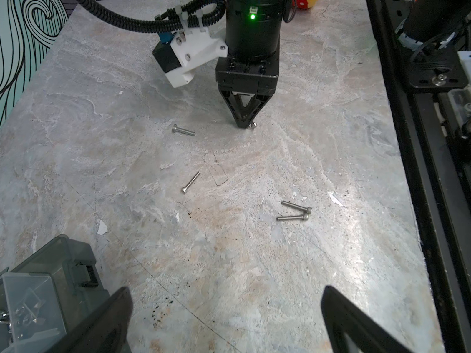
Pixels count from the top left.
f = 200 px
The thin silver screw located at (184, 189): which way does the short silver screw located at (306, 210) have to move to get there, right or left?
left
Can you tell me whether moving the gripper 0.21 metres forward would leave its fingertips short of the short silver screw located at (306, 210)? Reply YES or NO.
NO
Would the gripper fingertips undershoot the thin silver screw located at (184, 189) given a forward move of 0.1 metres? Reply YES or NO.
YES
